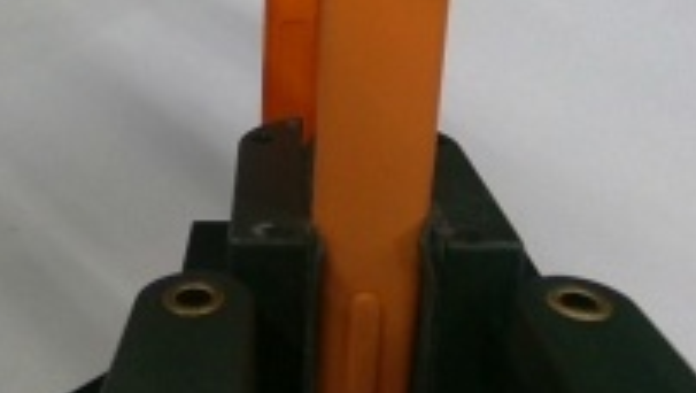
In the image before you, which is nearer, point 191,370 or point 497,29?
point 191,370

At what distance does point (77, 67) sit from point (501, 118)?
0.145 m

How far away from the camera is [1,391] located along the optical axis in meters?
0.168

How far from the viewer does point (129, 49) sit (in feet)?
0.830

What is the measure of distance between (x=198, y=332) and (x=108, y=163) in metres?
0.167

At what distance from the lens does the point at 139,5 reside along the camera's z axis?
0.887ft

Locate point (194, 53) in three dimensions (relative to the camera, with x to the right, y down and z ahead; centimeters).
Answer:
(-5.4, -5.0, 25.7)

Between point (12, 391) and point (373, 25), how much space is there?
146mm

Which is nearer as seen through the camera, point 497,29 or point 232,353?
point 232,353

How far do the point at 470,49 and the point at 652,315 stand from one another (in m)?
0.117

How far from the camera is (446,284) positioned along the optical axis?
0.236 feet

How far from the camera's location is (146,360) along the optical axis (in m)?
0.059

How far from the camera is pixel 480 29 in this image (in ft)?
0.971

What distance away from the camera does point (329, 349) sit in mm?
76

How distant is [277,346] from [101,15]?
0.223m

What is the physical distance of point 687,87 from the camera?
0.954 feet

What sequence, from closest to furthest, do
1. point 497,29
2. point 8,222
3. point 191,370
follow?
1. point 191,370
2. point 8,222
3. point 497,29

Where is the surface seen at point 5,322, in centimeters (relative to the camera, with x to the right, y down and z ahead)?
(-8.4, 3.1, 17.9)

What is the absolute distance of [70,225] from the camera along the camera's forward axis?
0.660ft

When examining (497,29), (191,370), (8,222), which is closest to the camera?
(191,370)

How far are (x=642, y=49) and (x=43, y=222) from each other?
23.4 centimetres

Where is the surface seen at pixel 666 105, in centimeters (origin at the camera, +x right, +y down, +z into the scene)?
(11.4, -3.4, 28.2)
